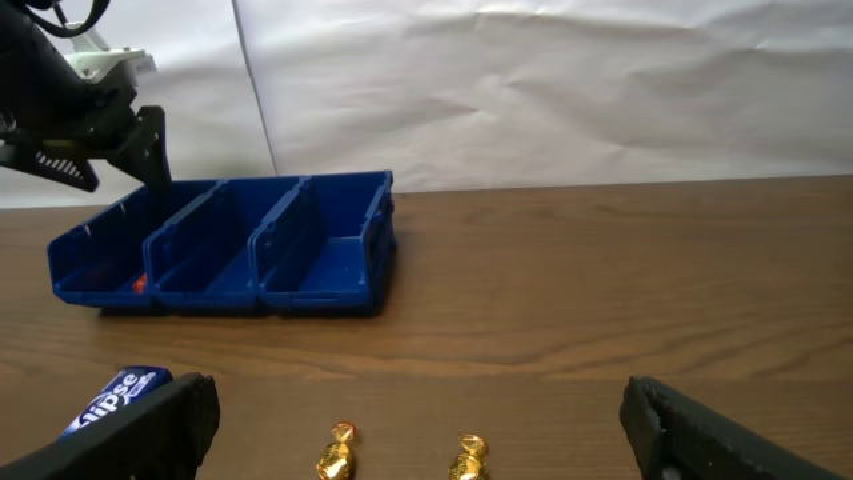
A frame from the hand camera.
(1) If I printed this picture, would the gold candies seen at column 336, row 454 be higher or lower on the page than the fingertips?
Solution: lower
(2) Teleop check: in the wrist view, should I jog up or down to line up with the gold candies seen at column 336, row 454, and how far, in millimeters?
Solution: 159 millimetres down
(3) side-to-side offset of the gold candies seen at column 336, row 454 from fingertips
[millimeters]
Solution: 54 millimetres to the left
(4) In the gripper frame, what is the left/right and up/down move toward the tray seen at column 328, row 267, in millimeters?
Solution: 107 millimetres to the left and 167 millimetres down
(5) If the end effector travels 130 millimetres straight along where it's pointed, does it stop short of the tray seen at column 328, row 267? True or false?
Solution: true
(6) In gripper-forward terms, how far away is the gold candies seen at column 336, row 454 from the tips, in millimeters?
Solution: 95 millimetres
